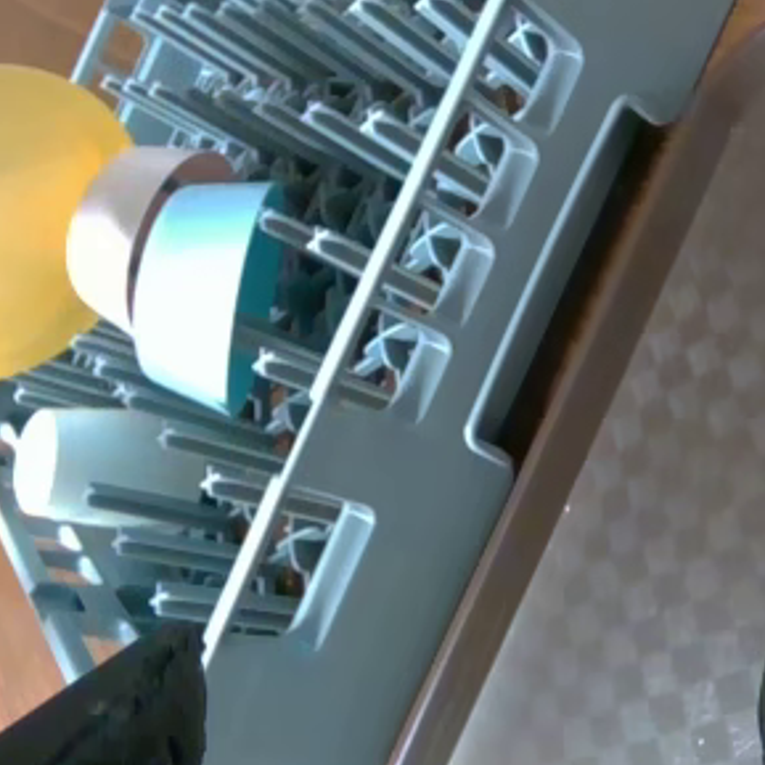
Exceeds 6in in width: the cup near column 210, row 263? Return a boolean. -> False
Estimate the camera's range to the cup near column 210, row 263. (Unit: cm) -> 37.9cm.
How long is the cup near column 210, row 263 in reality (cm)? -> 10.2cm.
